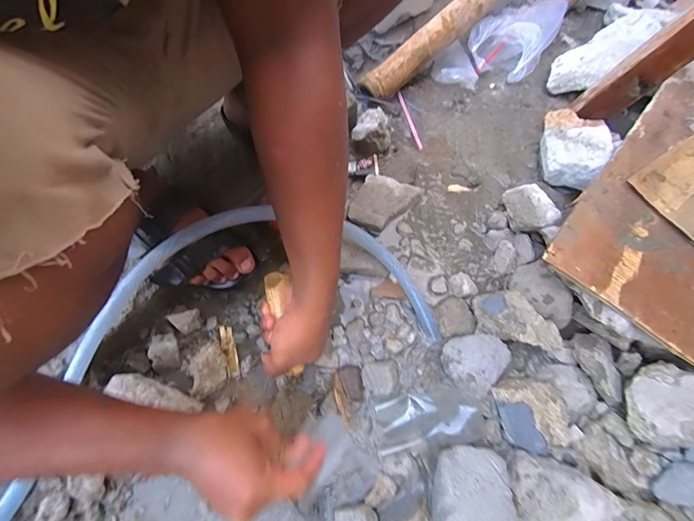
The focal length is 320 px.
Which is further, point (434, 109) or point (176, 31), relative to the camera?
point (434, 109)

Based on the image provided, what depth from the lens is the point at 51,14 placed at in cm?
14.4

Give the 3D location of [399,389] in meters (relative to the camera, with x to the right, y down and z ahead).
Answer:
(0.070, 0.171, 0.422)

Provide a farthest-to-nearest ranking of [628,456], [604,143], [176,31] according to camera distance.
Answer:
1. [604,143]
2. [628,456]
3. [176,31]

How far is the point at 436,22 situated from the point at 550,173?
16.20 inches

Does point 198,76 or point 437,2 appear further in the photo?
point 437,2

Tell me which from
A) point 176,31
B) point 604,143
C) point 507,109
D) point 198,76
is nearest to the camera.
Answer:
point 176,31

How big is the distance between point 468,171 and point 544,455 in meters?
0.45

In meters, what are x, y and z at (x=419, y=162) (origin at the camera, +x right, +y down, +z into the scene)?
(0.137, -0.185, 0.604)

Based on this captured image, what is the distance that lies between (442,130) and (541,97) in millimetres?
252

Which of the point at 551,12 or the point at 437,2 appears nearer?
the point at 551,12

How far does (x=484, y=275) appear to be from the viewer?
50.0cm

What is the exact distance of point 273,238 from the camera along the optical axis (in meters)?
0.52

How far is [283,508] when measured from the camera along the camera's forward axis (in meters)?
0.38

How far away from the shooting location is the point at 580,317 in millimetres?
441

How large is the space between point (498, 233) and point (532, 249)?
0.06 meters

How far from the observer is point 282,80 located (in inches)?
9.07

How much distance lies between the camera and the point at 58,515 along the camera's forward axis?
34.9 centimetres

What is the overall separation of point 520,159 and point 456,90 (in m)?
0.23

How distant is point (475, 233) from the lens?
52.8cm

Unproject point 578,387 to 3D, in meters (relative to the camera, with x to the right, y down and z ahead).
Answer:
(0.297, 0.163, 0.409)

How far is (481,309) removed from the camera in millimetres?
445

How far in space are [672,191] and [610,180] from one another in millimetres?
78
